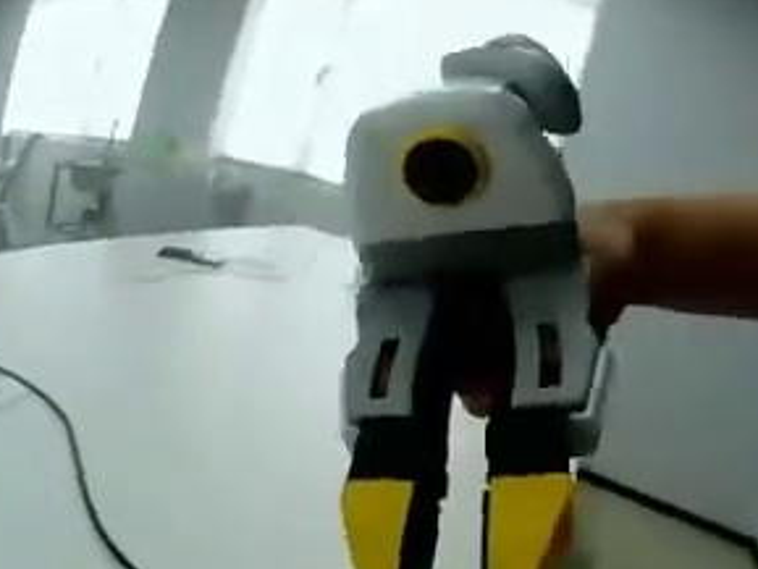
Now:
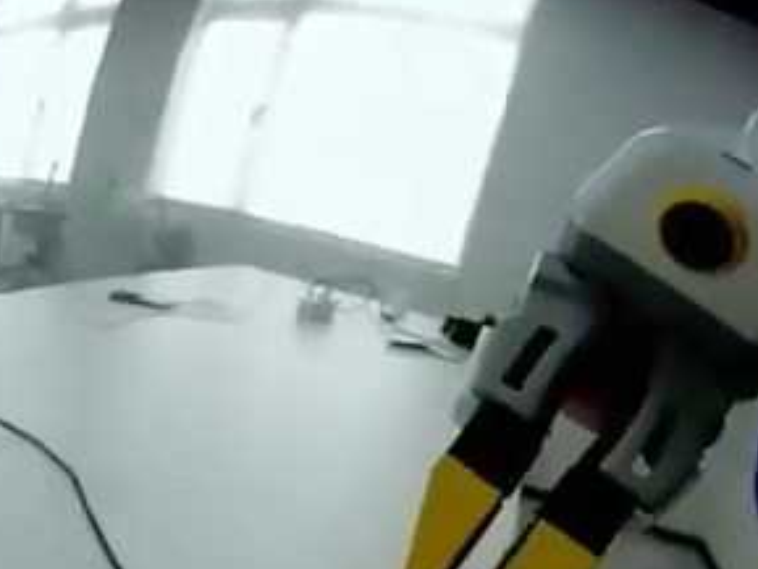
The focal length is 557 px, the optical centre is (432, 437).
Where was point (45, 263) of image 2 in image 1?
[103, 218]
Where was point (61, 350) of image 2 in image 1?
[92, 303]
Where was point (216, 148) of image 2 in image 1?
[279, 108]
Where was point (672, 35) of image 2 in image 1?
[750, 14]
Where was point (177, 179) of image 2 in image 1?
[239, 139]
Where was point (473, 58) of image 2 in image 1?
[545, 27]
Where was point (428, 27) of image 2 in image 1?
out of view
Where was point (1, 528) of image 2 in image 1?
out of view
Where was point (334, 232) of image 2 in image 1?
hidden
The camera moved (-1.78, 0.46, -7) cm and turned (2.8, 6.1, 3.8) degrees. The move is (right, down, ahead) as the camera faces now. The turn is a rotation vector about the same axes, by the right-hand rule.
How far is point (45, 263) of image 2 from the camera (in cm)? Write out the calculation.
Match in image 1: (103, 218)
Lens distortion: too large to triangulate
Depth ≈ 252.6 cm
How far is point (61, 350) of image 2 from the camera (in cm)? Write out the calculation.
Match in image 1: (92, 303)
Lens distortion: too large to triangulate
Depth ≈ 78.8 cm
